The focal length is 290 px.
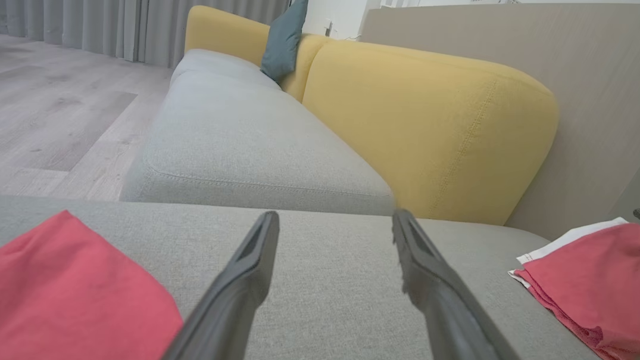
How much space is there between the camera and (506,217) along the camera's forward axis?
75.9 centimetres

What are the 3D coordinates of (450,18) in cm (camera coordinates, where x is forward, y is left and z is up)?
(110.8, -50.1, 61.9)

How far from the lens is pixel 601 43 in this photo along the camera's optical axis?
64.3cm

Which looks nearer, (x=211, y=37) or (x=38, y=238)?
(x=38, y=238)

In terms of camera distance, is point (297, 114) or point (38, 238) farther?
point (297, 114)

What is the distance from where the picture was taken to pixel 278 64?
1.75m

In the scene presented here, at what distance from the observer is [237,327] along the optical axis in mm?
64

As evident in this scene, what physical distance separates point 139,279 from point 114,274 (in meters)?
0.01

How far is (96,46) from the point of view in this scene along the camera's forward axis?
289.5 cm

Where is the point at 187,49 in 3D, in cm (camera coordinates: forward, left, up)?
(252.5, 111.3, 109.9)

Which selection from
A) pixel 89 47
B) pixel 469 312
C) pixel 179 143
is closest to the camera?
pixel 469 312

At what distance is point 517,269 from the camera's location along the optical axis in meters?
0.40

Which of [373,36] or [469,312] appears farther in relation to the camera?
[373,36]

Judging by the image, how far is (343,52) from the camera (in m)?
1.23

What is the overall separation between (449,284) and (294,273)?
0.742 feet

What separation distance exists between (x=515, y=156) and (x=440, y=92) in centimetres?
22.8

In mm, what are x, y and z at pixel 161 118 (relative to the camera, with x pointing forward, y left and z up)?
(710, 375, 145)

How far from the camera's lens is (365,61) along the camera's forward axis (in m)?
1.03

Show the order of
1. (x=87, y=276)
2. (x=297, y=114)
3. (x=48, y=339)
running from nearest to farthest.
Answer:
1. (x=48, y=339)
2. (x=87, y=276)
3. (x=297, y=114)

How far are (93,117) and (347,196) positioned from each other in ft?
4.84

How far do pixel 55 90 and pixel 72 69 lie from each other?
0.66 m

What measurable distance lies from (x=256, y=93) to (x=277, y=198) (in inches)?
29.65

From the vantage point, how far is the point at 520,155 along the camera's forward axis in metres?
0.66
